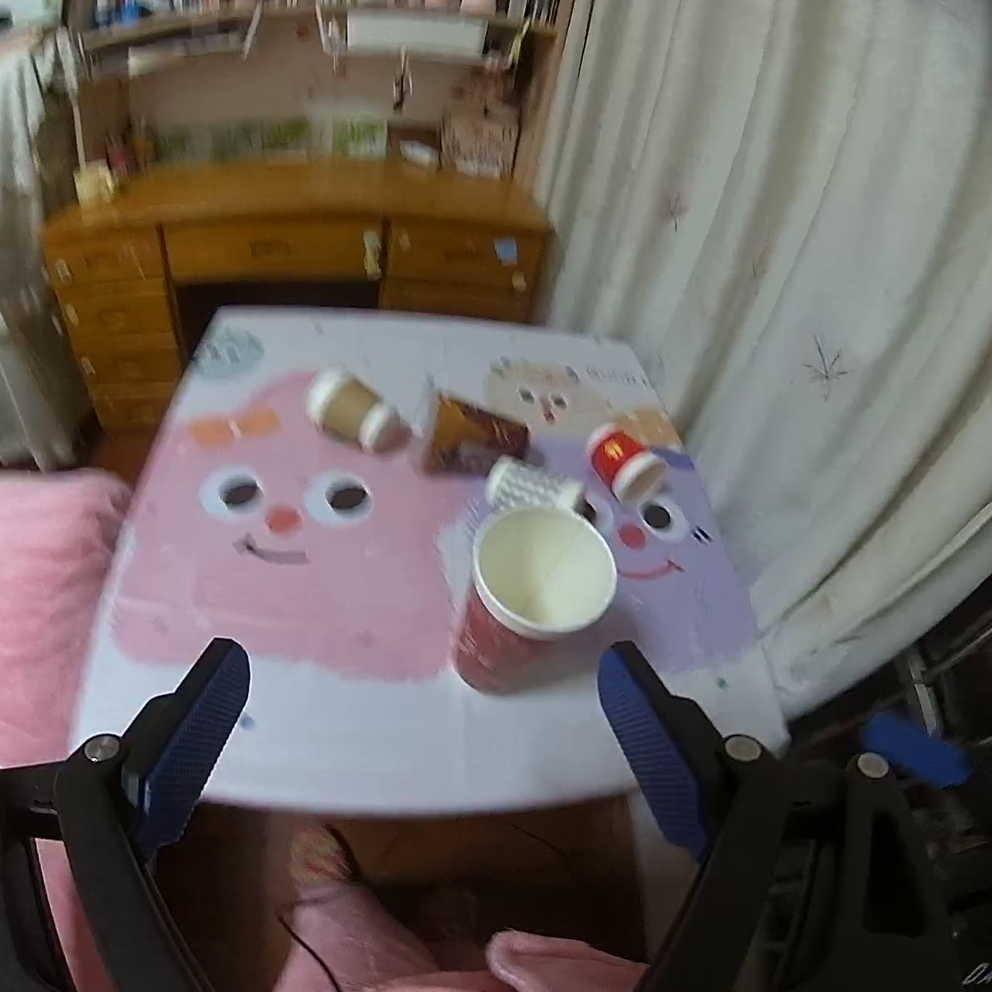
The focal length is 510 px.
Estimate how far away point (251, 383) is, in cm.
68.7
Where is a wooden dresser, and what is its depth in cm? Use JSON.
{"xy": [436, 241], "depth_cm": 121.0}
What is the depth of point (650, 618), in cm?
52.6
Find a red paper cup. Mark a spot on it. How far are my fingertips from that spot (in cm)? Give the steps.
Where the fingertips would meet: at (432, 644), depth ≈ 13.1 cm
Red paper cup: at (542, 568), depth ≈ 39.0 cm
Ahead = object depth - fingertip depth = 39.0 - 13.1 = 25.9 cm
Right of the fingertips ≈ 8.5 cm
Down from the fingertips ≈ 1.0 cm
Total distance = √(ahead² + right² + down²) = √(25.9² + 8.5² + 1.0²) = 27.3 cm
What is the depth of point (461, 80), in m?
1.316
